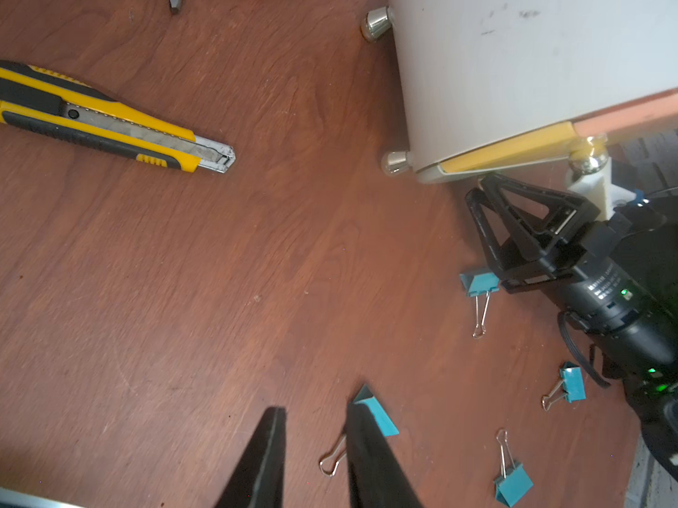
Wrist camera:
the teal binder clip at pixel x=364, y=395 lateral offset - 0.043 meters right
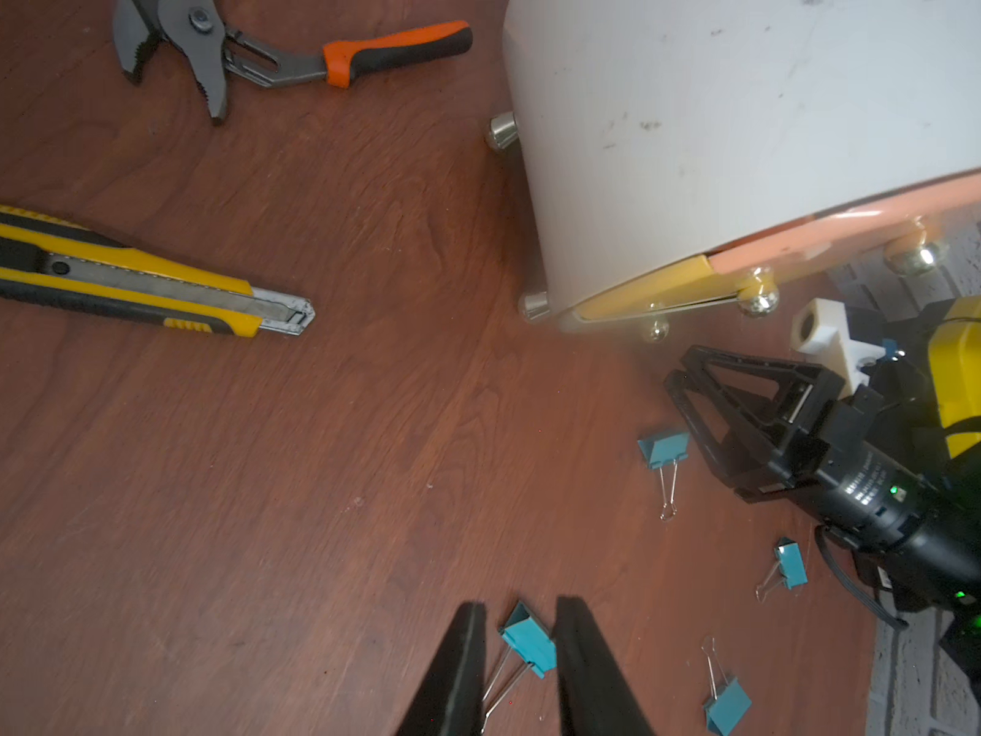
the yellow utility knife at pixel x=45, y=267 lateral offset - 0.209 meters left
